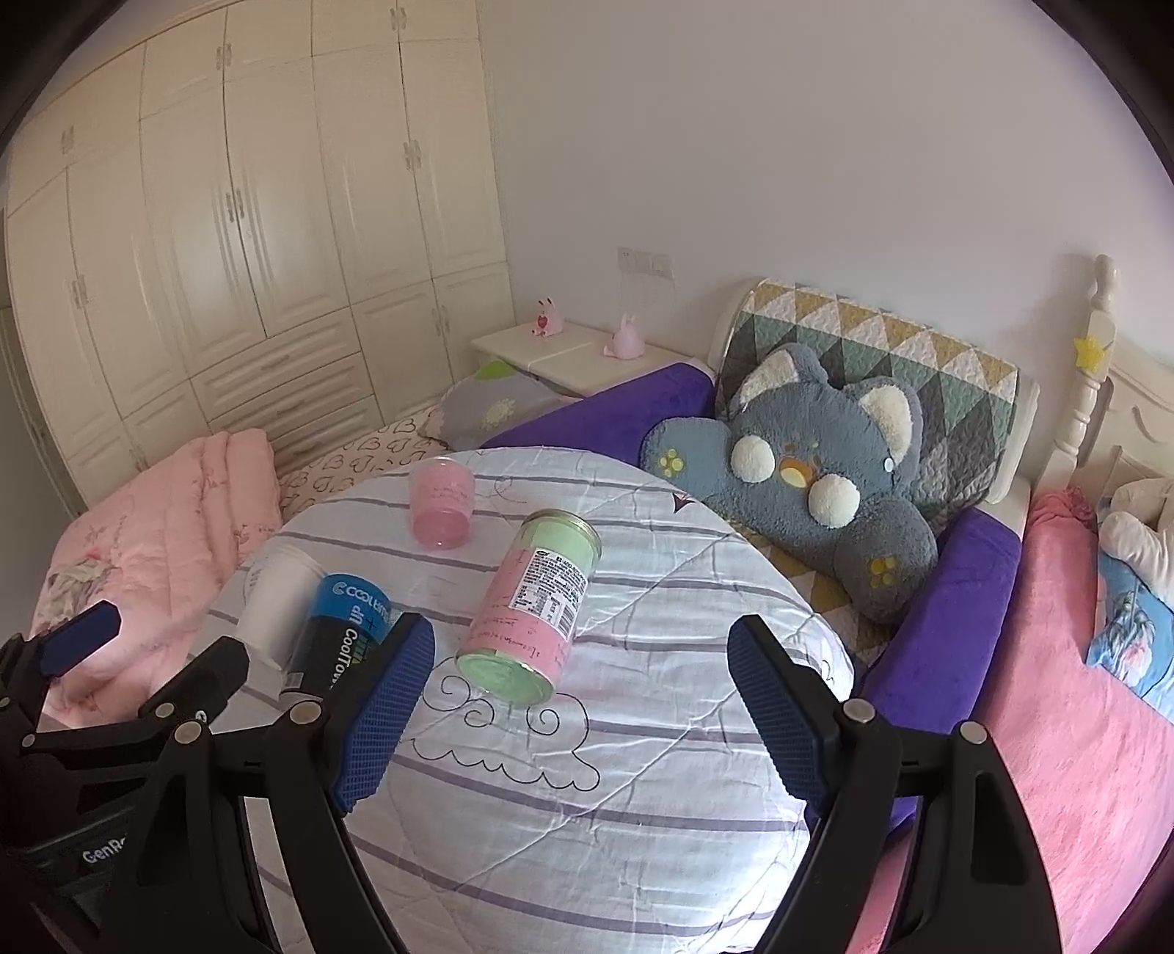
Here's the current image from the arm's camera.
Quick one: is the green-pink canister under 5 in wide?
yep
